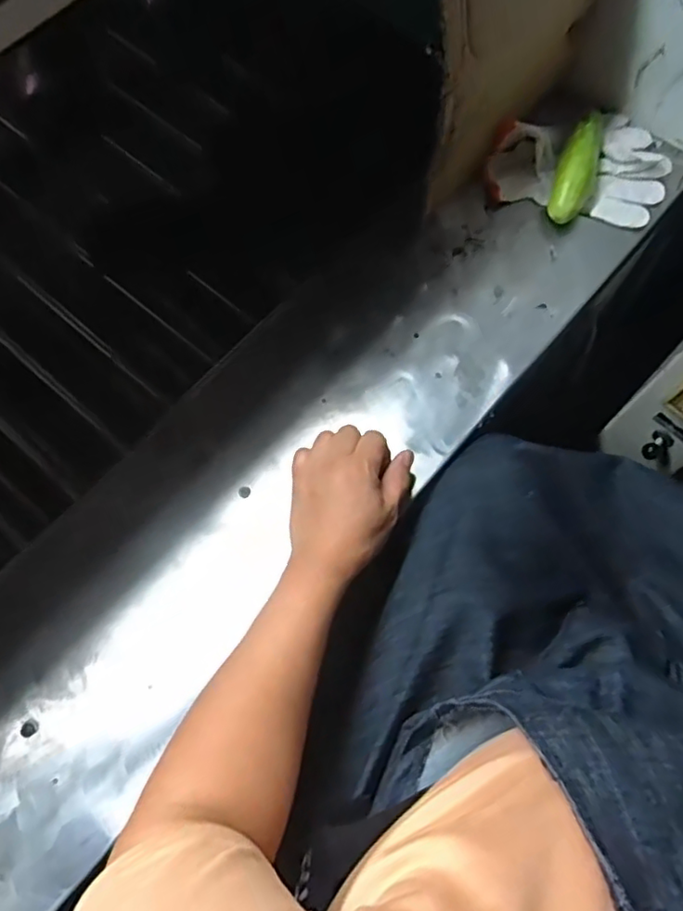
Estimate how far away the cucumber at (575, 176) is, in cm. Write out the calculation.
Edge pixels: (592, 113), (564, 226)
True size ≈ 11.9 cm
Apparent size = sqrt((592 - 564)^2 + (226 - 113)^2) = 116 px
Focal length ≈ 590 px
Distance = focal length * true size / apparent size = 590 * 11.9 / 116 = 60.5 cm
